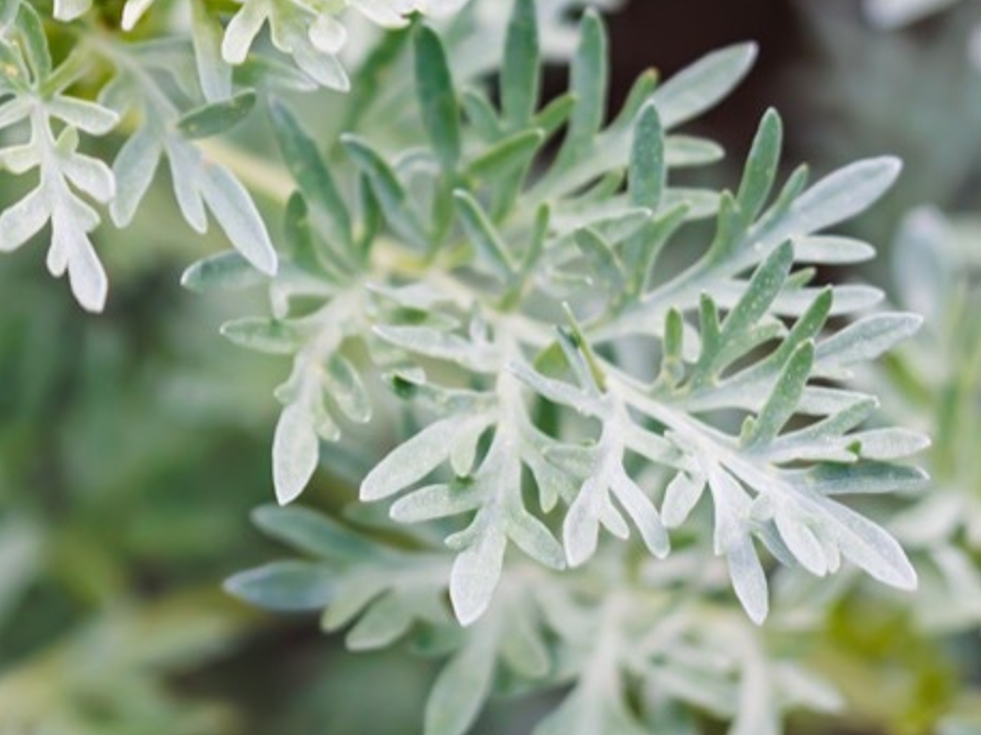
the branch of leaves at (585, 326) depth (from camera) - 31.7 cm.
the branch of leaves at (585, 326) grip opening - 5.4 cm.
